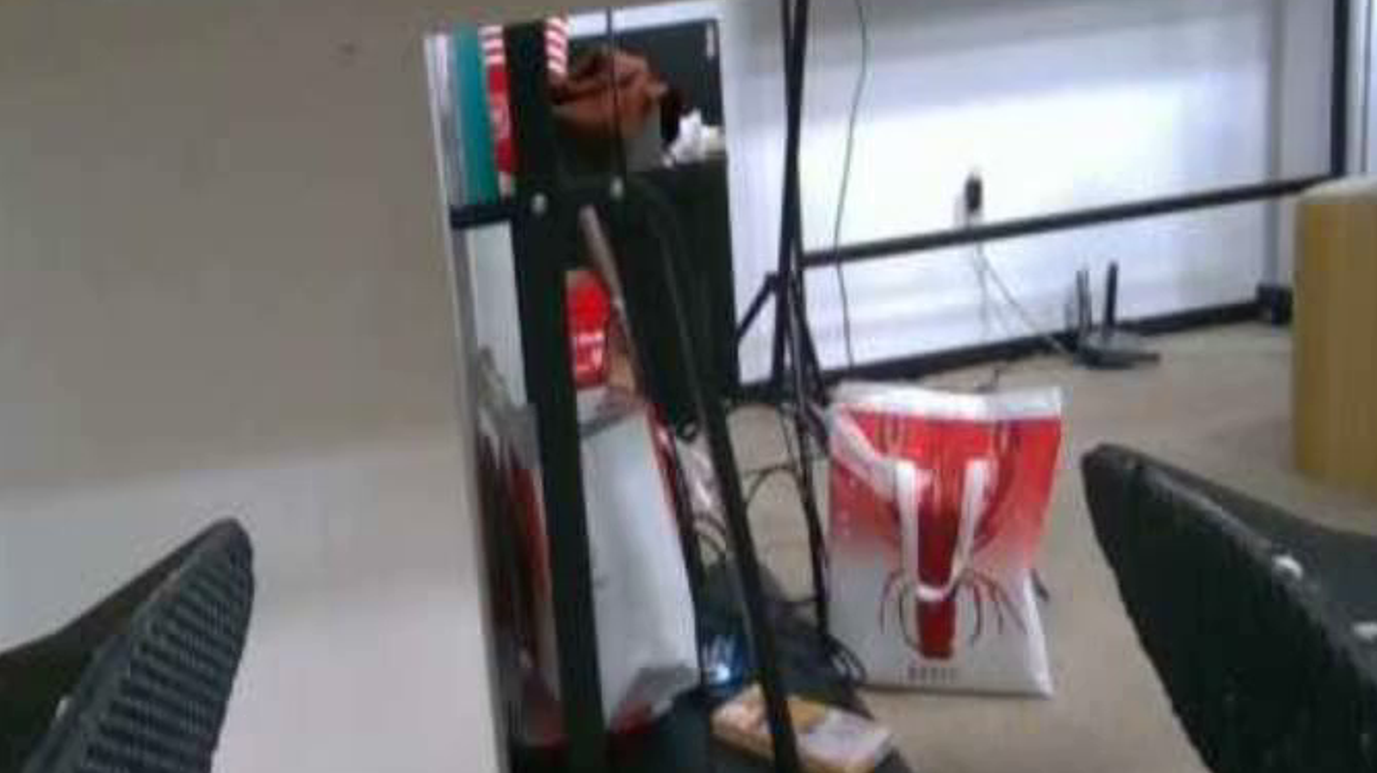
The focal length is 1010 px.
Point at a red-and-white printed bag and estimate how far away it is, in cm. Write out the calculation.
Position in the image: (939, 474)
Endpoints: (830, 533), (1037, 542)
Span in the image = sqrt((1037 - 830)^2 + (542 - 533)^2) = 207 px
True span ≈ 26.7 cm
Distance = focal length * true span / span in the image = 1010 * 26.7 / 207 = 130.3 cm
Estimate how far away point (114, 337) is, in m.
0.816
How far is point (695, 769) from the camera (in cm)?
115.4
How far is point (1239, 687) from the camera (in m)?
0.094
